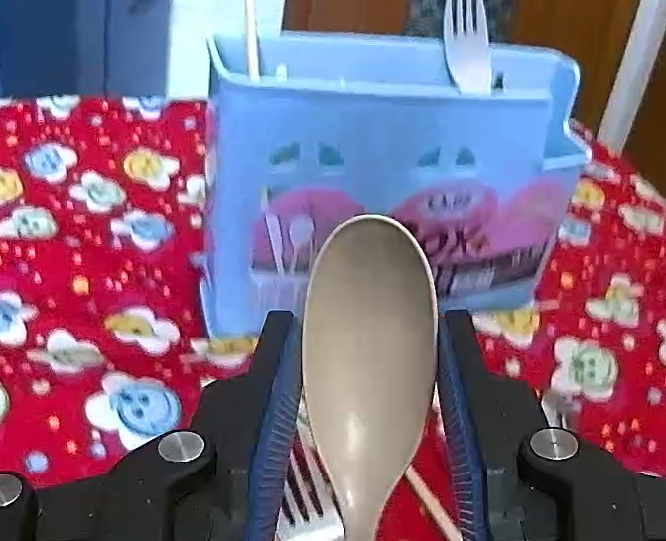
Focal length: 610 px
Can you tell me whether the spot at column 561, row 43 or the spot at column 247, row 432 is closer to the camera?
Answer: The spot at column 247, row 432 is nearer.
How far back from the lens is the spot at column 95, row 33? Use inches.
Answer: I'd estimate 39.8 in.
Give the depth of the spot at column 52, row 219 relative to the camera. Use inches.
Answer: That's 13.9 in.
